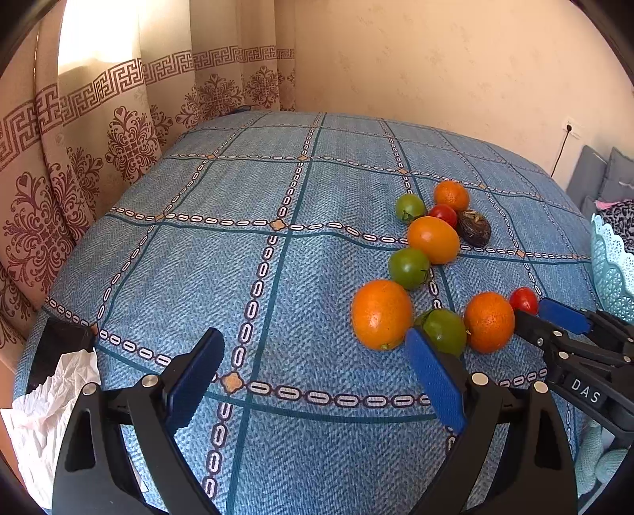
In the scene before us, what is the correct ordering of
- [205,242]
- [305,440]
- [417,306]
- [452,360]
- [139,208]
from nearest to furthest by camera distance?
[452,360]
[305,440]
[417,306]
[205,242]
[139,208]

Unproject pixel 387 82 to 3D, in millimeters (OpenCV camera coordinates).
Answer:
(324, -798, 833)

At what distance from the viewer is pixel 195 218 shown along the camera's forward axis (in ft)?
0.679

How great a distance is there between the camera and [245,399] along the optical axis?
0.367ft

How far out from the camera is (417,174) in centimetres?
27.8

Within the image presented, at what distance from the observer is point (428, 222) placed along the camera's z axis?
171 millimetres

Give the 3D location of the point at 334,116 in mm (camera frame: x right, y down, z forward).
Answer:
(42, -306, 448)

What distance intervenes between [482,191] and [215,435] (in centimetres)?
38.2

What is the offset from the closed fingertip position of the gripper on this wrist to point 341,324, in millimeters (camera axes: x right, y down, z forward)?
(17, 4, 17)

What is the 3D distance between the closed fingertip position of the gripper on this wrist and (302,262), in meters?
0.057

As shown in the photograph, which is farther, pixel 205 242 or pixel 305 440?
pixel 205 242

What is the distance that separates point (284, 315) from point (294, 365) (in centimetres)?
3.3

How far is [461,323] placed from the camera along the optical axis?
12.0 cm

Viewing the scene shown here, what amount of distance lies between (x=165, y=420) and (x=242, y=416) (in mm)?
63

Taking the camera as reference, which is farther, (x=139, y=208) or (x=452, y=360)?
(x=139, y=208)

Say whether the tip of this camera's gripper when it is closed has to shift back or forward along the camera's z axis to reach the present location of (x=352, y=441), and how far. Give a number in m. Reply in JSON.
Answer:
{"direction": "back", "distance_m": 0.030}

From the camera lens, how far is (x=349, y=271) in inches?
6.82

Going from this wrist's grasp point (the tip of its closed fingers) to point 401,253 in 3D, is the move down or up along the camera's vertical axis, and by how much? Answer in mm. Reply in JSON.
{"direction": "up", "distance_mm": 40}

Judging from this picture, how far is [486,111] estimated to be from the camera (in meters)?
0.783

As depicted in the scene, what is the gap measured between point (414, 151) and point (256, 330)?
0.340 m

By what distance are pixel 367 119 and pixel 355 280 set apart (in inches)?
16.83

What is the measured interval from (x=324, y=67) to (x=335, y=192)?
0.997 metres

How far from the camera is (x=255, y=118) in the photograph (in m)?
0.421

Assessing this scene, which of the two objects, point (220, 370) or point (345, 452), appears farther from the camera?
point (220, 370)

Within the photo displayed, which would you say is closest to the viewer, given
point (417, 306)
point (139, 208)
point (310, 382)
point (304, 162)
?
point (310, 382)

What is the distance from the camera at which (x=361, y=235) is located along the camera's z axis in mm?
199

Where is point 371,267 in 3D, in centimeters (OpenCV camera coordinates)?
(4.2, 0.5, 17.8)
